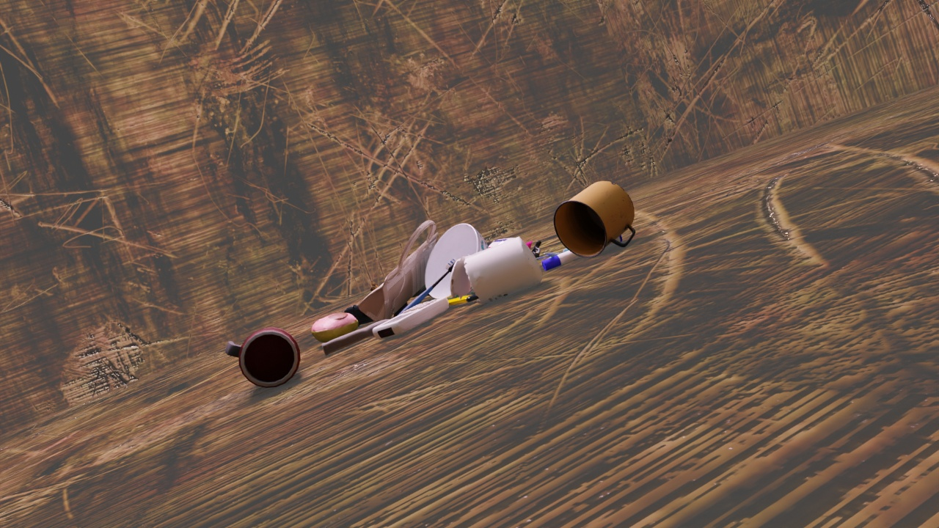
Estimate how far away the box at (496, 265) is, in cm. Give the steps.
Edges: (451, 294), (538, 261)
Actual size parallel to the image plane ≈ 14.0 cm
Size in the image = √((538 − 451)² + (294 − 261)²) = 93 px
Focal length ≈ 670 px
Distance from the camera = focal length × actual size ÷ size in the image = 670 × 14.0 ÷ 93 = 100.9 cm
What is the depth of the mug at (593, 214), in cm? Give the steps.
Edges: (553, 218), (634, 218)
Actual size parallel to the image plane ≈ 13.1 cm
Size in the image = 634 − 553 = 81 px
Distance from the camera = focal length × actual size ÷ size in the image = 670 × 13.1 ÷ 81 = 108.4 cm
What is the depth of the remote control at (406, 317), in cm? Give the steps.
Edges: (374, 335), (447, 299)
Actual size parallel to the image plane ≈ 13.0 cm
Size in the image = √((447 − 374)² + (335 − 299)²) = 81 px
Distance from the camera = focal length × actual size ÷ size in the image = 670 × 13.0 ÷ 81 = 107.5 cm
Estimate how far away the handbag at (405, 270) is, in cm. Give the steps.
Edges: (435, 223), (363, 313)
Actual size parallel to the image plane ≈ 21.2 cm
Size in the image = √((435 − 363)² + (313 − 223)²) = 115 px
Distance from the camera = focal length × actual size ÷ size in the image = 670 × 21.2 ÷ 115 = 123.5 cm
